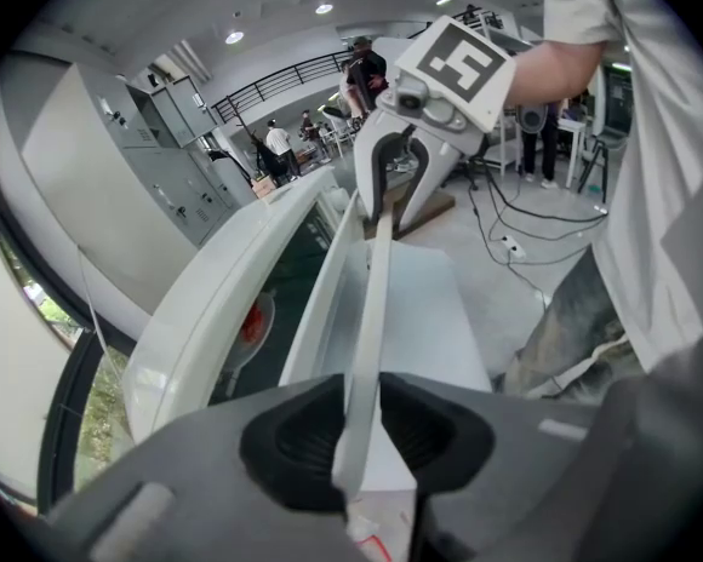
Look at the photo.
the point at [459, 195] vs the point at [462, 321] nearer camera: The point at [462, 321].
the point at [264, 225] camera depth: 0.186 m.
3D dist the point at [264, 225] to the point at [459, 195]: 2.197 m.
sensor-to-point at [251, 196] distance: 1.448 m.
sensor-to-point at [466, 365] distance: 0.247 m.
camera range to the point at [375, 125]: 0.140 m.
